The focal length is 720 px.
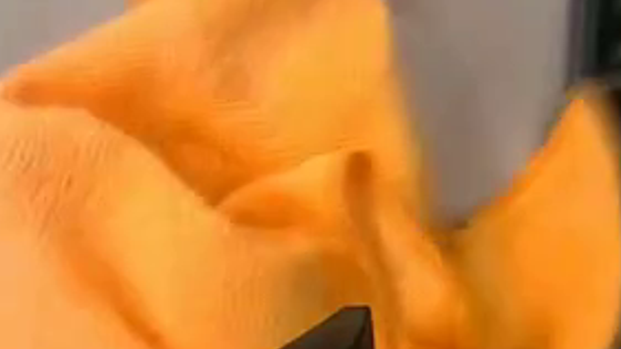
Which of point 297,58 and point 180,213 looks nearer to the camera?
point 180,213

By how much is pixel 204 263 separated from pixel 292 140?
0.05 metres

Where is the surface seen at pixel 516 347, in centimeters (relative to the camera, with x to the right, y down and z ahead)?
(6.3, 5.4, 21.2)

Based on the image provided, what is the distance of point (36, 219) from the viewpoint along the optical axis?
176 mm

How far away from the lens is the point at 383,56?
210 millimetres

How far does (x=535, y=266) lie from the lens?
8.72 inches

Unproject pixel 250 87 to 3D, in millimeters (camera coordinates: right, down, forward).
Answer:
(-15, -24, 205)

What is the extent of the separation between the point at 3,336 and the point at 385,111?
0.364ft

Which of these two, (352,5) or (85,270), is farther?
(352,5)

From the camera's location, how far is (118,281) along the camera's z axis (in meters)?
0.18

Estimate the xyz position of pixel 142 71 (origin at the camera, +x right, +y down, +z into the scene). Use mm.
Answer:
(-42, -26, 197)

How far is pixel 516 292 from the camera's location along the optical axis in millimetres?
221

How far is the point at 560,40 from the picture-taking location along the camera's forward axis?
252mm

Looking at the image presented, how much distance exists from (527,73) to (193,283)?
0.469ft

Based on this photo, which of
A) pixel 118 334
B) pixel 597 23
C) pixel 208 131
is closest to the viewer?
pixel 118 334

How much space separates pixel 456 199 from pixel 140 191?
0.11 m

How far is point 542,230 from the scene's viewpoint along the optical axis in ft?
0.73

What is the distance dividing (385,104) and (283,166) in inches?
1.33

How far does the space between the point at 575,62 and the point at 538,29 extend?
0.02 m

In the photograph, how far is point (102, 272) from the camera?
0.18 m

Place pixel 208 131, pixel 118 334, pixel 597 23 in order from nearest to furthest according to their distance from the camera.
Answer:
pixel 118 334, pixel 208 131, pixel 597 23

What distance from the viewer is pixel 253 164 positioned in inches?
8.10
